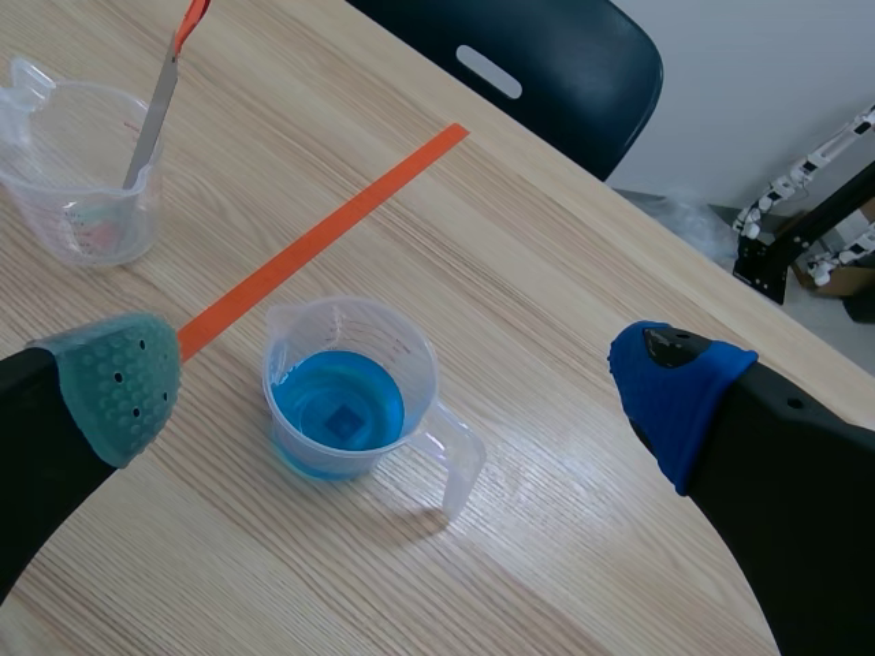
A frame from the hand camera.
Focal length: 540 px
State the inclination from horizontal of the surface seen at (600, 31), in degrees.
about 47°
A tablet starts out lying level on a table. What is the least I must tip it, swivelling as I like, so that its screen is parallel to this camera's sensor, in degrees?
about 35°
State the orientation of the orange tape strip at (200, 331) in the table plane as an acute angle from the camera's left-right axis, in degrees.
about 55°
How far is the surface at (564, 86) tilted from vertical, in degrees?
about 19°
